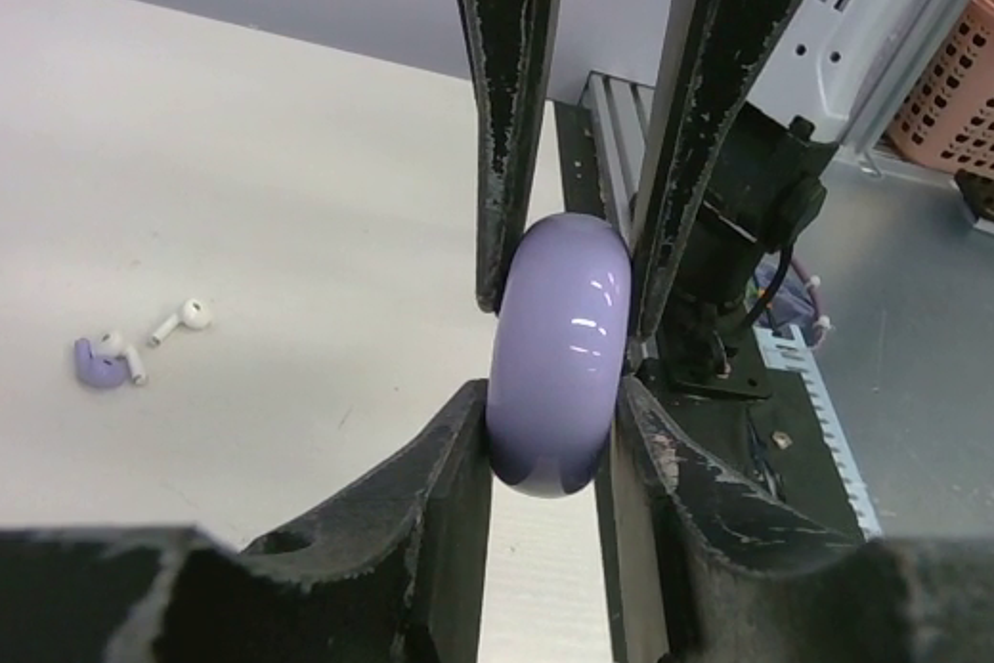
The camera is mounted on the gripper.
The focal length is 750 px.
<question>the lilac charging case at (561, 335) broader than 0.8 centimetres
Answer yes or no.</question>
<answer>Yes.</answer>
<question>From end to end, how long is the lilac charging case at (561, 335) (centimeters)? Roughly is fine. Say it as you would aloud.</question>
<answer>Five centimetres.</answer>
